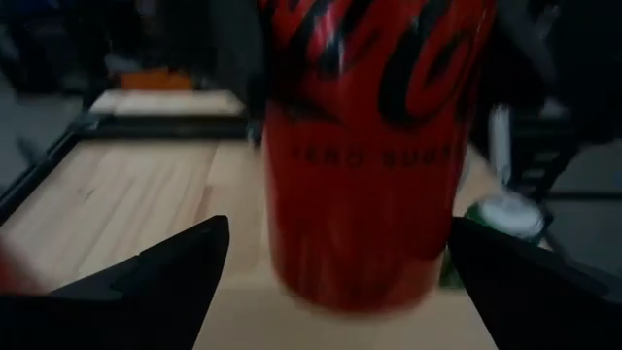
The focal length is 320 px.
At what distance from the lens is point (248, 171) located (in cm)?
50.2

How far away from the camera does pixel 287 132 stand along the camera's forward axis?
0.271ft

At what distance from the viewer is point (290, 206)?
92 millimetres

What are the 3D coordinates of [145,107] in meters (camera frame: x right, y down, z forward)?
(-0.341, -0.143, 0.637)

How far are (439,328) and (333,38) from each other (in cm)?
17.7

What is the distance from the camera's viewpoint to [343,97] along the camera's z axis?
0.073m

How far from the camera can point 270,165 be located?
9.3 centimetres

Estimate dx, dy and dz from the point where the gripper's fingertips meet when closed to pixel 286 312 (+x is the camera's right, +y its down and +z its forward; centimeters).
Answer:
(-2.6, 6.1, 7.6)

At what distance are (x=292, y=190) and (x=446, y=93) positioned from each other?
0.153ft

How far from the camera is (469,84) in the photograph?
77 mm

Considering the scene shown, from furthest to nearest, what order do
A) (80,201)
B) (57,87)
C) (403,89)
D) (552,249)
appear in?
(57,87) → (80,201) → (552,249) → (403,89)

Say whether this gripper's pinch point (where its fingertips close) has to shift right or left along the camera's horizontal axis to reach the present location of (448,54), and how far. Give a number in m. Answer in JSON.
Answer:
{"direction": "right", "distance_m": 0.021}

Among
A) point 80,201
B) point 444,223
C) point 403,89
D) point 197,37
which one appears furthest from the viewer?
point 80,201

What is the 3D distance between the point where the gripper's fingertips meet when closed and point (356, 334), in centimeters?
9.8

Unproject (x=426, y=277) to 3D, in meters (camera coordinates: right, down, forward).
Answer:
(0.036, 0.032, 0.100)

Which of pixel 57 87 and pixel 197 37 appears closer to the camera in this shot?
pixel 197 37

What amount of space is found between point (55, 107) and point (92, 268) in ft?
8.123

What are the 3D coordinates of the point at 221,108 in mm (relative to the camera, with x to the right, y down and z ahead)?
(-187, -141, 639)

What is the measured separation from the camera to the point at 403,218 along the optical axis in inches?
3.38

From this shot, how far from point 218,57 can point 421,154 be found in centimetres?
5.9

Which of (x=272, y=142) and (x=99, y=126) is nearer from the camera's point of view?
(x=272, y=142)

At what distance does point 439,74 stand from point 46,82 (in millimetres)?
3015

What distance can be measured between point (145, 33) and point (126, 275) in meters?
0.113

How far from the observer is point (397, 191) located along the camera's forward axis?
0.082m

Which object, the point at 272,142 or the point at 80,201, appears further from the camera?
the point at 80,201

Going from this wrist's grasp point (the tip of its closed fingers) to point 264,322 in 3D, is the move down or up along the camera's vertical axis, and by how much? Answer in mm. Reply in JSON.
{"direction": "down", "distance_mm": 64}

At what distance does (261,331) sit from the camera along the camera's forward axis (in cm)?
17.6
